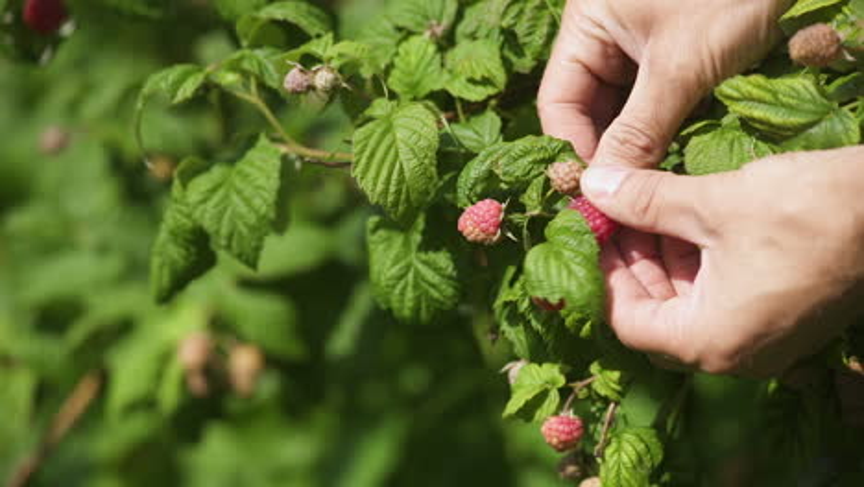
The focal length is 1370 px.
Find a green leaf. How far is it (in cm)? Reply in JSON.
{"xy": [239, 201], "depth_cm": 59.8}
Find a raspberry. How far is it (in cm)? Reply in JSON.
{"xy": [815, 47], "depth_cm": 50.6}
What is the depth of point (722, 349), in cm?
49.5
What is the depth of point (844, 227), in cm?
47.6
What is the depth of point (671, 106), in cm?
53.4
